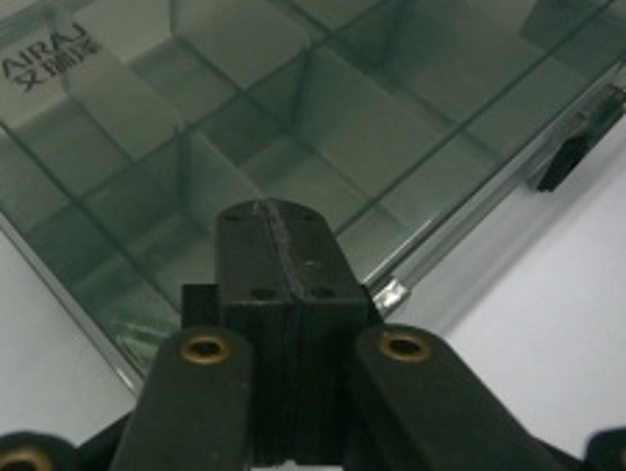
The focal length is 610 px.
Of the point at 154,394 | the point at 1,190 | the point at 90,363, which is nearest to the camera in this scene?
the point at 154,394

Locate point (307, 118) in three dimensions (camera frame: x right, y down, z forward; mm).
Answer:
(-2, -38, 197)

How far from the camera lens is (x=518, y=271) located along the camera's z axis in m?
0.200

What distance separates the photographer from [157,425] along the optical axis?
2.34 inches

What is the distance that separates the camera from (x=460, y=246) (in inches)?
7.91

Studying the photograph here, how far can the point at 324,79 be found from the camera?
7.03 inches

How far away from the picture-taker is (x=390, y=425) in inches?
2.55

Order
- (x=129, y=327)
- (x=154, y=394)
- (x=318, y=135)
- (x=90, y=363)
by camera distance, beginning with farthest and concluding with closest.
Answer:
1. (x=318, y=135)
2. (x=90, y=363)
3. (x=129, y=327)
4. (x=154, y=394)

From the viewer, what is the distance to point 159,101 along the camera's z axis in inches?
6.10

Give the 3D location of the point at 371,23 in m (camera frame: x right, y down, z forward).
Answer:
(0.018, -0.068, 0.196)

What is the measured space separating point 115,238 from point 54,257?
0.049 feet

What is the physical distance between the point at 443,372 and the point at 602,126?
0.493 ft

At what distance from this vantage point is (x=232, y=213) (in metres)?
0.120

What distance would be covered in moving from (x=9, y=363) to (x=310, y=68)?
12.0 centimetres

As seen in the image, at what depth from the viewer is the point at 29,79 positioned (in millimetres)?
153

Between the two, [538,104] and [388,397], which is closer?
[388,397]

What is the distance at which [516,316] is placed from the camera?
192 mm

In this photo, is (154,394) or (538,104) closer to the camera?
(154,394)

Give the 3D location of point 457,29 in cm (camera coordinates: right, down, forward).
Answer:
(4.5, -6.6, 19.9)

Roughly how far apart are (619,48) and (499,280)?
78 mm

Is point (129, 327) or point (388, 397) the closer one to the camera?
point (388, 397)

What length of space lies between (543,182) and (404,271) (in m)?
0.094
